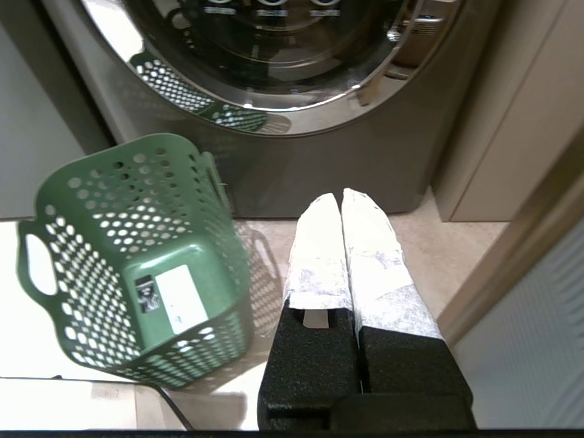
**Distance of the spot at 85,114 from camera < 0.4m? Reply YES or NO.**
NO.

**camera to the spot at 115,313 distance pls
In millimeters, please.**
753mm.

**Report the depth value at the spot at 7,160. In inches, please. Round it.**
32in.

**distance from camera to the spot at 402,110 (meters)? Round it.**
0.69m.

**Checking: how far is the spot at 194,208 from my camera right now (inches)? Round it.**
34in.

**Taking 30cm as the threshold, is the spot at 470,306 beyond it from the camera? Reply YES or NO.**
YES.

